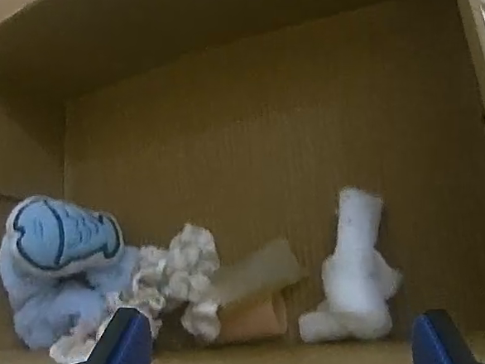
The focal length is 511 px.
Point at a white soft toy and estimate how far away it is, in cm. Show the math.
Location: (351, 279)
Edge pixels: (323, 262), (398, 286)
Span in the image = √((398 − 323)² + (286 − 262)²) = 79 px
Physical span ≈ 3.5 cm
Distance from the camera = focal length × physical span ÷ span in the image = 511 × 3.5 ÷ 79 = 22.6 cm
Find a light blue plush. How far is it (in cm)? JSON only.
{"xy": [57, 261], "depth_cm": 24.2}
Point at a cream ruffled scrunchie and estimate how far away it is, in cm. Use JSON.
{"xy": [183, 270], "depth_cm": 24.4}
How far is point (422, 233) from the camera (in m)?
0.23
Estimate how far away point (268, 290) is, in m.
0.24
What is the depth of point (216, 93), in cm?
29.0
